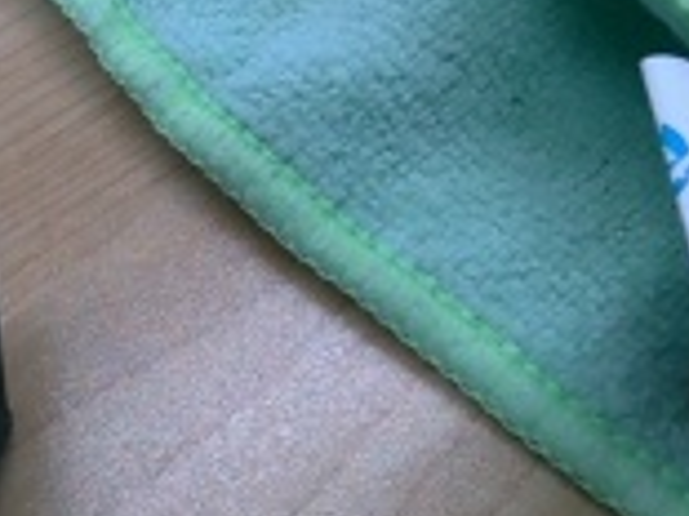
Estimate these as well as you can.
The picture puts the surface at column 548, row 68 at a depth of 4 inches.
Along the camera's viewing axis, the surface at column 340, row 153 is 4 inches out.
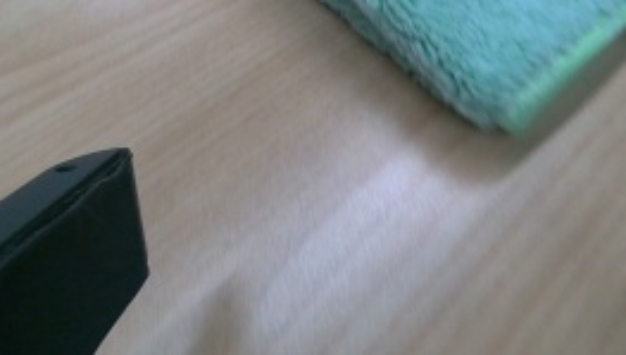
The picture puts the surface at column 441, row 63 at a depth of 5 inches.
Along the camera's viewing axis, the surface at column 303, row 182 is 5 inches out.
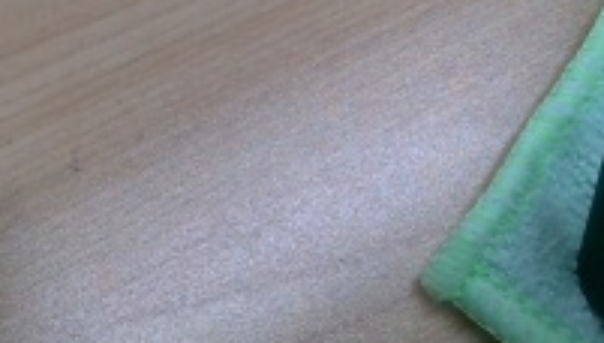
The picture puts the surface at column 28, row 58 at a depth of 4 inches.
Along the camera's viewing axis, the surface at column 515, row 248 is 4 inches out.
